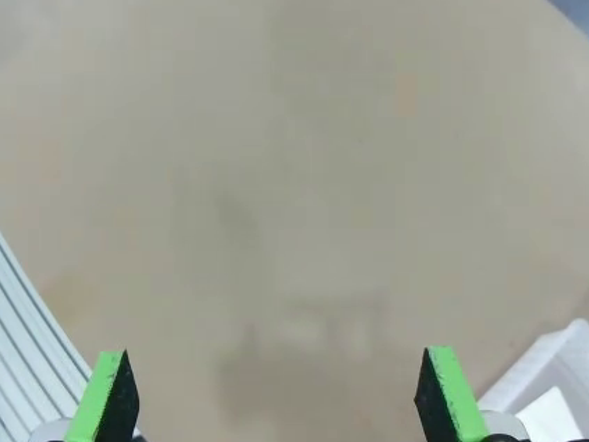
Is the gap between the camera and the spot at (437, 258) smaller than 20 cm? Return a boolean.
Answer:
false
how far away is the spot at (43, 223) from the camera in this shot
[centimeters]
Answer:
about 45.1 cm
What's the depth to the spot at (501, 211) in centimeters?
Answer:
about 42.9 cm
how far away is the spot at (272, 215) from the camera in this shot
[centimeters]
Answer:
about 43.9 cm
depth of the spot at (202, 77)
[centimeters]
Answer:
about 47.1 cm
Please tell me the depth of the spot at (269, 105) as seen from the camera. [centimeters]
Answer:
about 46.0 cm
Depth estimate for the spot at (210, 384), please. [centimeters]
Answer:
about 41.2 cm
